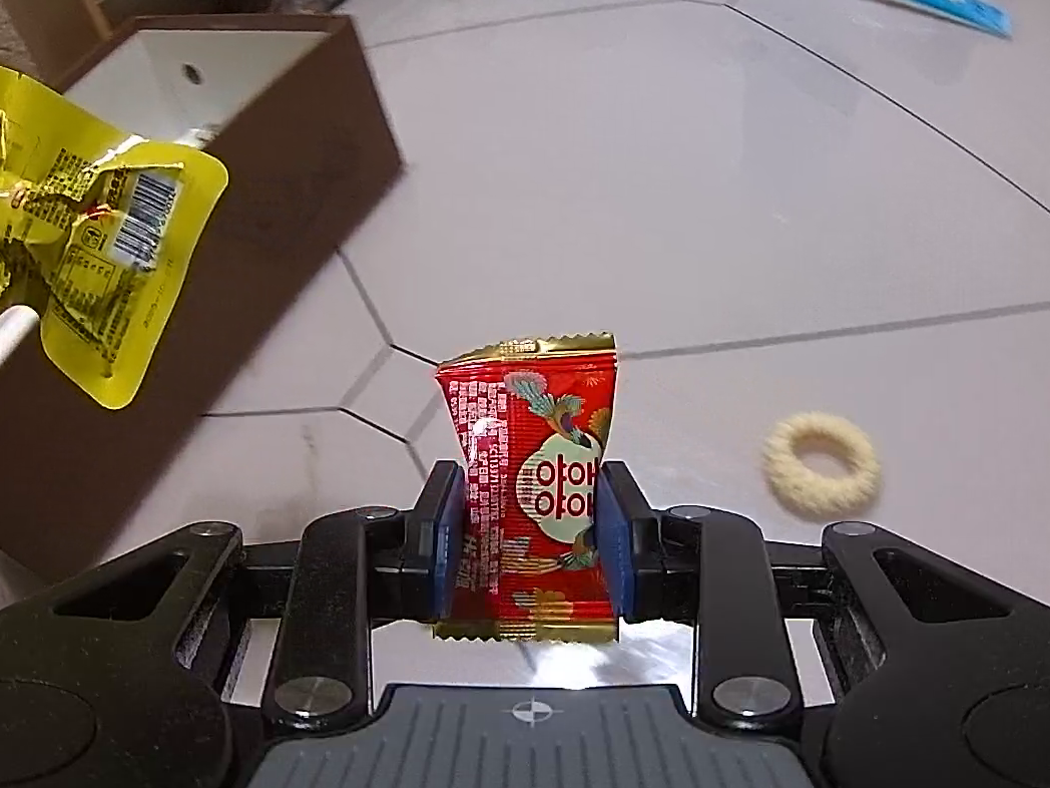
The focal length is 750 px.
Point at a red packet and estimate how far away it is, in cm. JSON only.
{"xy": [530, 405], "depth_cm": 14.8}
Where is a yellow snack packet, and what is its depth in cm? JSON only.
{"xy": [79, 220], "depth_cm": 19.2}
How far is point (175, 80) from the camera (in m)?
0.54
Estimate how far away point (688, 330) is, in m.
0.37
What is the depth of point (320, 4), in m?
1.24
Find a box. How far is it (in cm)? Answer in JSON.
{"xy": [40, 468], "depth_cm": 28.9}
